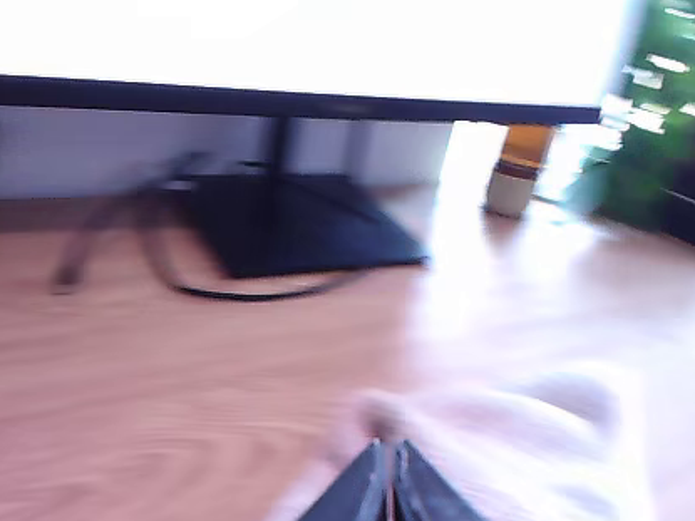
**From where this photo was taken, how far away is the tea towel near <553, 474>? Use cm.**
Looks like 37.1 cm.

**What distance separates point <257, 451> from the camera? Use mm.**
Estimated at 375 mm.

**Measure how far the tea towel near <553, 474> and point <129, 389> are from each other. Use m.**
Roughly 0.223 m in a straight line.

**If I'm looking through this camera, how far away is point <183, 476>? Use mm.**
350 mm.

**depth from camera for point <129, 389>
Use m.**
I'd estimate 0.402 m.

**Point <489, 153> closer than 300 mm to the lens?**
No.

